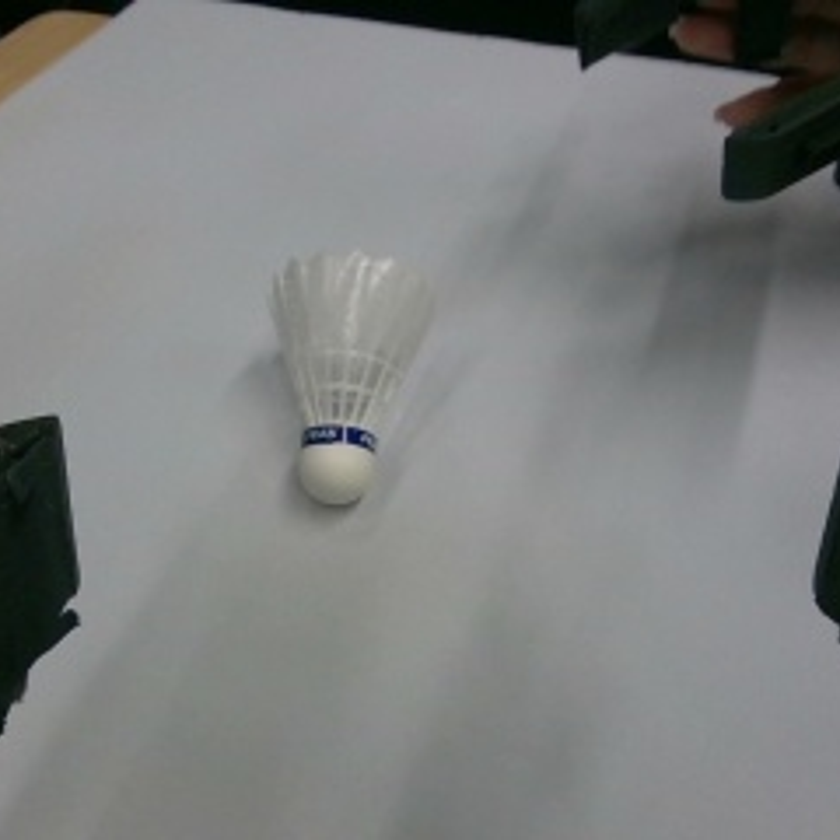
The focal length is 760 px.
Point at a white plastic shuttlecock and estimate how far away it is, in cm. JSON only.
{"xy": [351, 306], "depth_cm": 25.4}
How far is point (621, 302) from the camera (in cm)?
32.0
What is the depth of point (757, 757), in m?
0.20
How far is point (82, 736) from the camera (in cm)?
21.5
